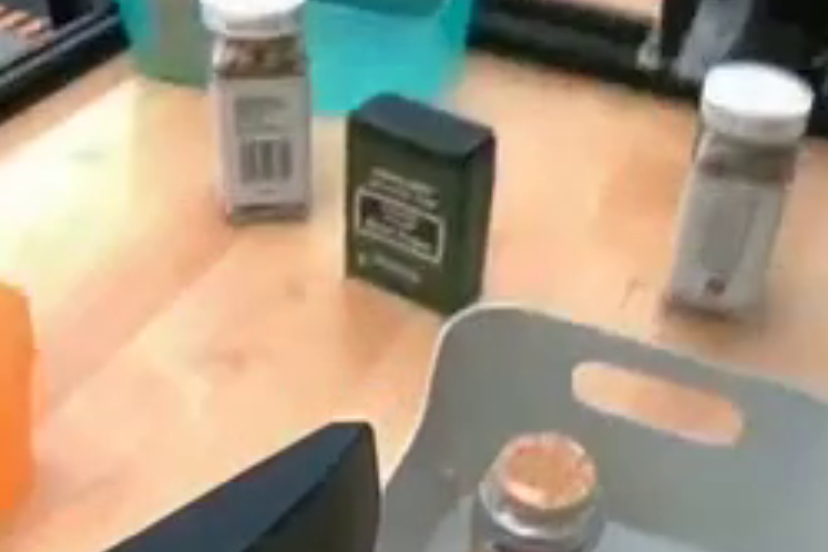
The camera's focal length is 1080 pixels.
[request] Does the white-lidded jar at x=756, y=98 span less than 6 cm in width?
[reply] yes
[request] Which side of the image should the white-lidded jar move toward to become horizontally centred?
[reply] left
